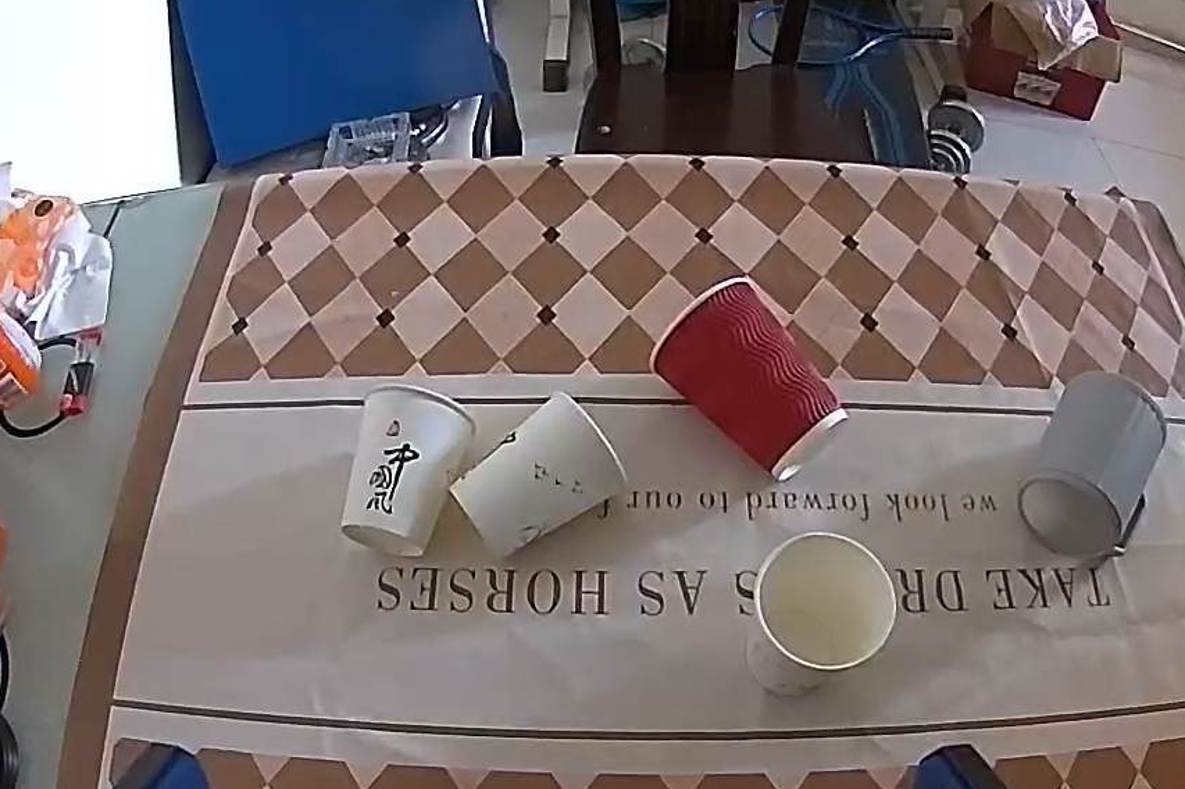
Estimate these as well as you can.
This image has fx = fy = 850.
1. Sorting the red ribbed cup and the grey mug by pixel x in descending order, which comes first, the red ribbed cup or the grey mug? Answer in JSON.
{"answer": "the grey mug"}
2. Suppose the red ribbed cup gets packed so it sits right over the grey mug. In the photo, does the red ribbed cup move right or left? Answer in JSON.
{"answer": "right"}
